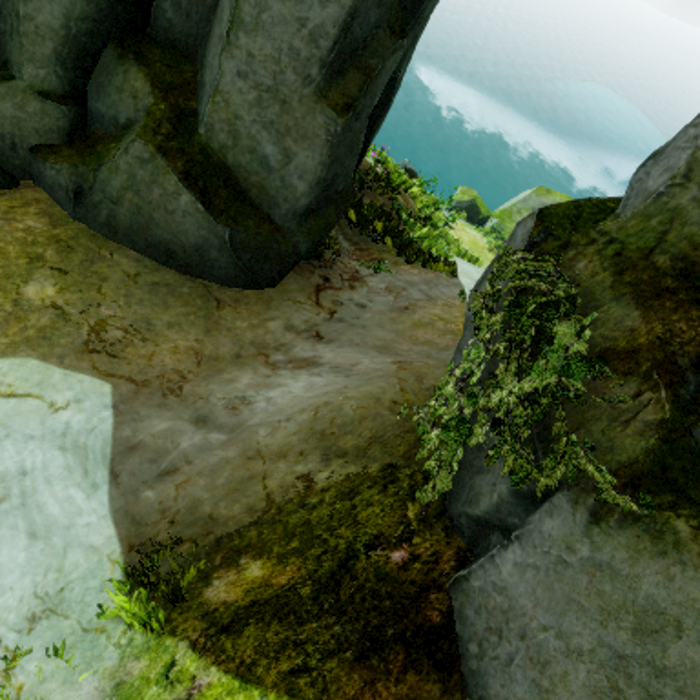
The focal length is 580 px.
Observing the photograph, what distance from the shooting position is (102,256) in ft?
29.3

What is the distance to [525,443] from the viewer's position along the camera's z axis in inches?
177

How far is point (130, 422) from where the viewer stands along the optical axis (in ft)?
22.9

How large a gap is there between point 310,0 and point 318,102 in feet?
4.56

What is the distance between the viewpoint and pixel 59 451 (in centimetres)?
655

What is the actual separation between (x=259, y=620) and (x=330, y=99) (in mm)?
7109

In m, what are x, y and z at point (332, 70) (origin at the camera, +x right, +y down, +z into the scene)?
(-0.28, -4.22, 8.54)

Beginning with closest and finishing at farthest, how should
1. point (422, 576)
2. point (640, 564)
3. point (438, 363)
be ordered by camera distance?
1. point (640, 564)
2. point (422, 576)
3. point (438, 363)

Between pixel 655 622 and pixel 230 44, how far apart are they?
8.35 m

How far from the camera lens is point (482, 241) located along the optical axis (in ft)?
76.0

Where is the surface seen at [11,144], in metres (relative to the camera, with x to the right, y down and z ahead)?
(-6.15, -3.73, 9.60)

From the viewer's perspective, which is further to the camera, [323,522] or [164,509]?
[164,509]

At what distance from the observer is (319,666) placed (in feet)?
15.0

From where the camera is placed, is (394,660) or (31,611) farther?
(31,611)

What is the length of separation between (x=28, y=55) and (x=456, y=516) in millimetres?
9552

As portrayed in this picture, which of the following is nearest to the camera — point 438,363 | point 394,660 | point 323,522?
point 394,660

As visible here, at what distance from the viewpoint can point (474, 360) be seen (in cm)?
514

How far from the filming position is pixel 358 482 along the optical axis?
18.6 ft

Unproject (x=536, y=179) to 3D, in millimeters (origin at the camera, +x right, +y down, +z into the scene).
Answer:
(23723, -22405, 78793)

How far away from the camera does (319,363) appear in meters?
8.07

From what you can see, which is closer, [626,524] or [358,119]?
[626,524]

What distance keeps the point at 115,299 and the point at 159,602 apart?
4.60 meters

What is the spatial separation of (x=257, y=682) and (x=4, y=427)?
4.10 m
